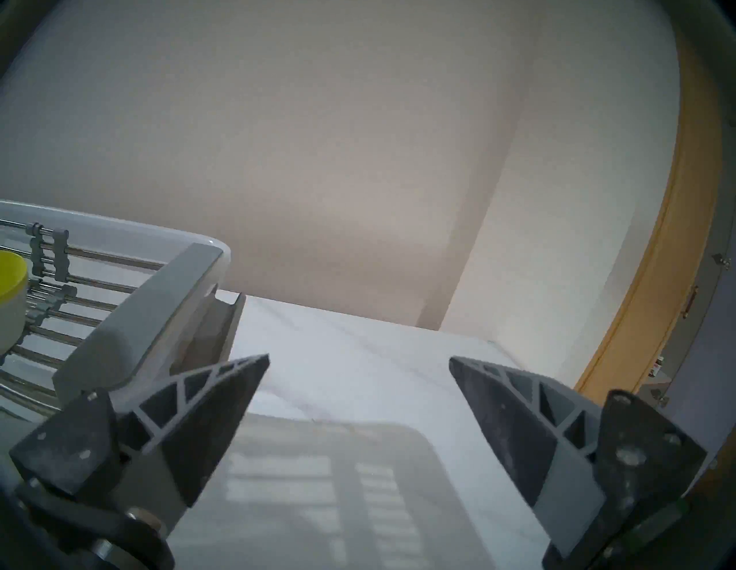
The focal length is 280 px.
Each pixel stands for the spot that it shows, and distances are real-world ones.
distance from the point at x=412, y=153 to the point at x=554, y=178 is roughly 44.8 cm
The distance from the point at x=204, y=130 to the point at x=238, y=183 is 18.5 cm.
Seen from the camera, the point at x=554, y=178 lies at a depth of 76.5 cm.
